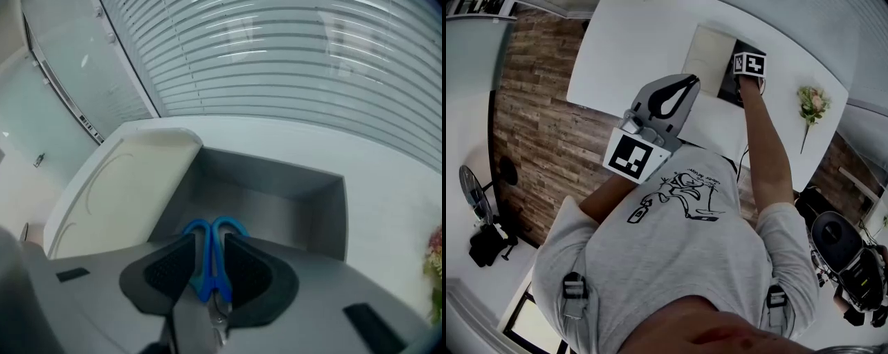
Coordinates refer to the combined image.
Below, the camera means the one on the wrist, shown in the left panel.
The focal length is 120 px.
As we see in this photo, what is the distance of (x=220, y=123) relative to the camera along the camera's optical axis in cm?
22.7

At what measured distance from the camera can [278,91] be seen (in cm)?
19.4

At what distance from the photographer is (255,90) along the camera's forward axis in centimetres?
21.0

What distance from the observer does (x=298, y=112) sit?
8.16 inches

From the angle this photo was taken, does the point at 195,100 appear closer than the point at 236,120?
No

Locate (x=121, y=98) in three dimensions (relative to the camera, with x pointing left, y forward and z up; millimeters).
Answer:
(378, 340, 306)

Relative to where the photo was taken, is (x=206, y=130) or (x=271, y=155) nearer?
(x=271, y=155)

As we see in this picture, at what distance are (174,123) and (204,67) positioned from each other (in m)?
0.141

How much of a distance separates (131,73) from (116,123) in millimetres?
417

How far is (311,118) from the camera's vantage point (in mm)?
203

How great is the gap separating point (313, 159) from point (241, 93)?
0.184 m

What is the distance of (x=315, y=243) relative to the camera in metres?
0.116

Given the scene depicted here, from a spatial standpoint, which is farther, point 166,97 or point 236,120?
point 166,97

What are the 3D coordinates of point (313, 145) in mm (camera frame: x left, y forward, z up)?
(-135, 159, 45)

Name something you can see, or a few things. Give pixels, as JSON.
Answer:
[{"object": "scissors", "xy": [208, 277]}, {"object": "cream lid", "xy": [129, 187]}, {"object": "grey container", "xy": [273, 180]}]

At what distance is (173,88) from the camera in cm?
27.0

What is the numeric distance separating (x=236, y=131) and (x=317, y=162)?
0.129m

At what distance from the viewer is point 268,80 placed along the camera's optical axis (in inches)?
7.30
